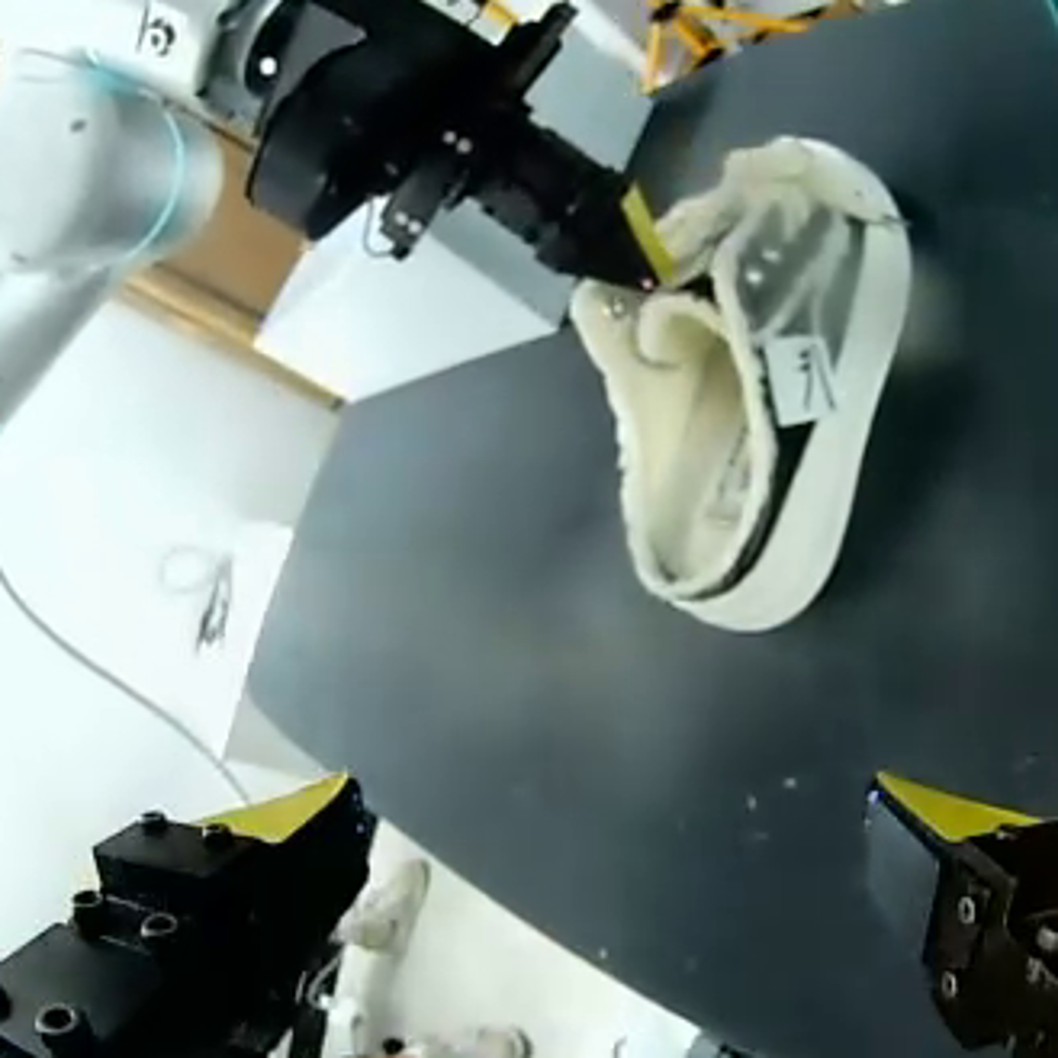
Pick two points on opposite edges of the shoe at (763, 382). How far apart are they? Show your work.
Actual size ≈ 12.7 cm
Endpoints: (581, 333), (873, 413)
Size in the image = √((873 - 581)² + (413 - 333)²) = 303 px
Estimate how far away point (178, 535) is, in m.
1.31
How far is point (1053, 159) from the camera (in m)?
0.25
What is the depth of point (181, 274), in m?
1.13
